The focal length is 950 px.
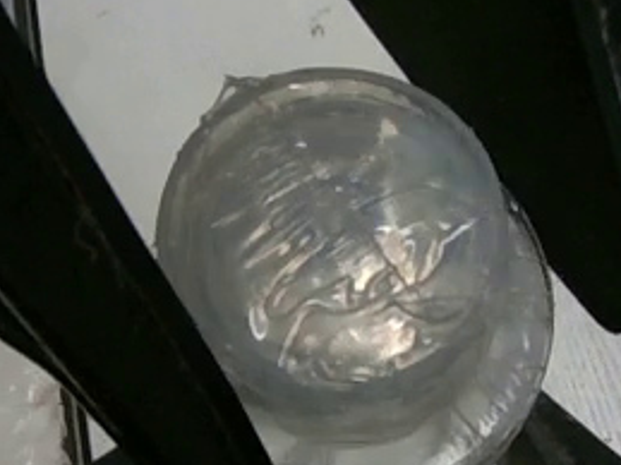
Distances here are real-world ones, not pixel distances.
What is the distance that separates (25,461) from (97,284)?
0.348 metres

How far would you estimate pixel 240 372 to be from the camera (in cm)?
7.9

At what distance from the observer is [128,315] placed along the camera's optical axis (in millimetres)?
69

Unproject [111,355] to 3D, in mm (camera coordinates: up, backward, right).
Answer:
(-9, -71, -15)

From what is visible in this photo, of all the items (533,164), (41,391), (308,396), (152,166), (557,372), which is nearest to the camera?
(308,396)

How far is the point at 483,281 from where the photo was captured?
3.21 inches

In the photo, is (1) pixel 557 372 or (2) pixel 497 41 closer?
(2) pixel 497 41

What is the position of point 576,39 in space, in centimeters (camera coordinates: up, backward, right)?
(1.7, -8.1, 2.3)

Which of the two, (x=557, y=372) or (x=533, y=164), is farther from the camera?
(x=557, y=372)

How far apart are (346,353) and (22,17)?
467mm

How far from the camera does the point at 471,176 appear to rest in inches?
3.40

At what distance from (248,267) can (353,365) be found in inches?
0.49

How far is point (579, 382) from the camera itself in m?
0.342

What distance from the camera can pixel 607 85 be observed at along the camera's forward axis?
0.081 meters

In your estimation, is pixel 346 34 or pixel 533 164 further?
pixel 346 34

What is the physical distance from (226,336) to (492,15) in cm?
4.0

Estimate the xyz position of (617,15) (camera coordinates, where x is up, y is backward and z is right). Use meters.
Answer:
(0.018, -0.079, 0.026)

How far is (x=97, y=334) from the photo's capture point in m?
0.069

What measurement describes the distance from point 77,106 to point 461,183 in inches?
16.07

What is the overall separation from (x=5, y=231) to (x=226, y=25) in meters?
0.416

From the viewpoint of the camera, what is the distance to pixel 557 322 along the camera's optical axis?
35.6cm

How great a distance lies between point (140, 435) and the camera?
0.076 meters

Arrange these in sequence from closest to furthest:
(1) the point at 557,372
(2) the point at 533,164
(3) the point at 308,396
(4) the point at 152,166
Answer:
(3) the point at 308,396, (2) the point at 533,164, (1) the point at 557,372, (4) the point at 152,166
